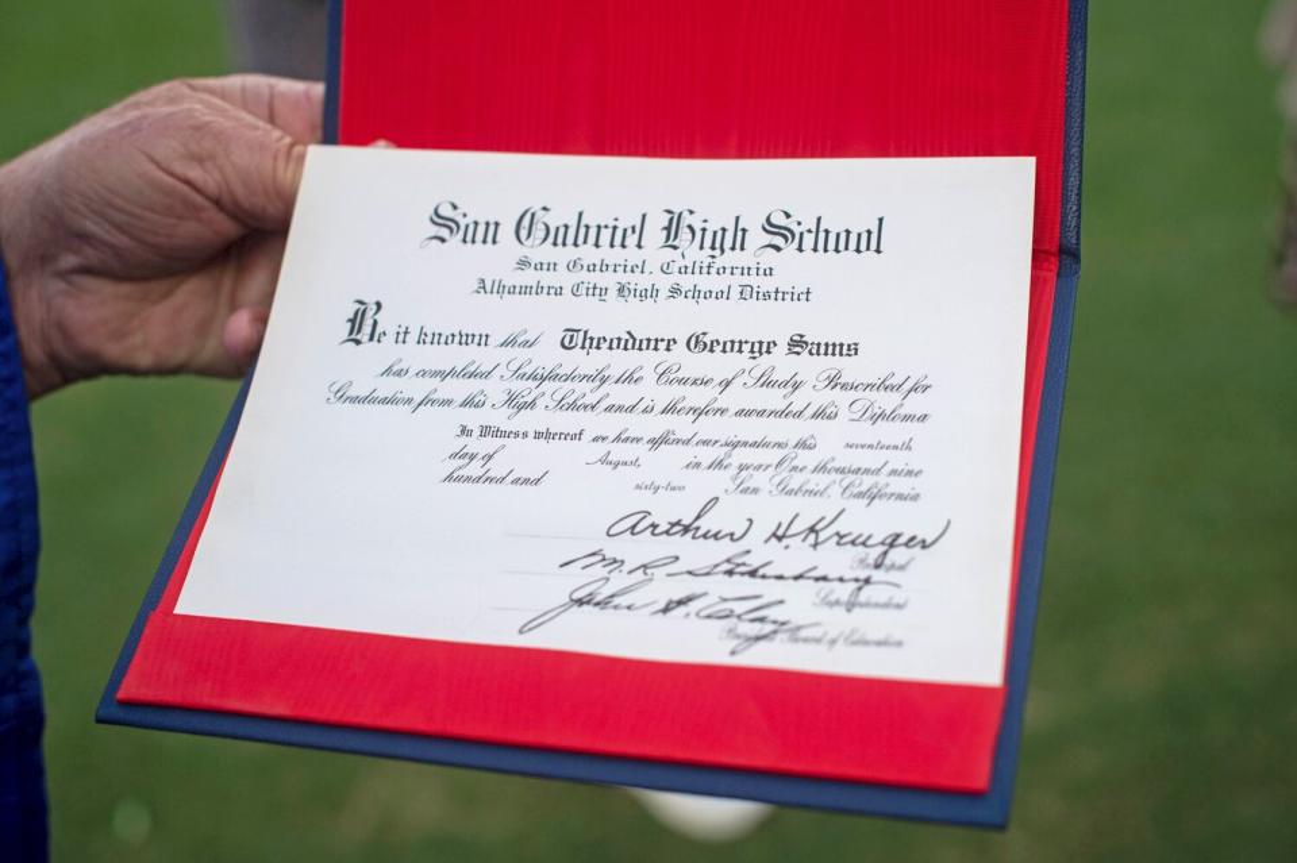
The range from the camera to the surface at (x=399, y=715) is 49cm.
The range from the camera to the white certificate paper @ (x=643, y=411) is 52cm.
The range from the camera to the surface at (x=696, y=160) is 55cm.
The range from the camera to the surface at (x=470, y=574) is 51cm.
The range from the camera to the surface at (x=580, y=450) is 52cm.
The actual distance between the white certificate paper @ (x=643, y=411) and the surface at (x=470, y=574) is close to 6cm.
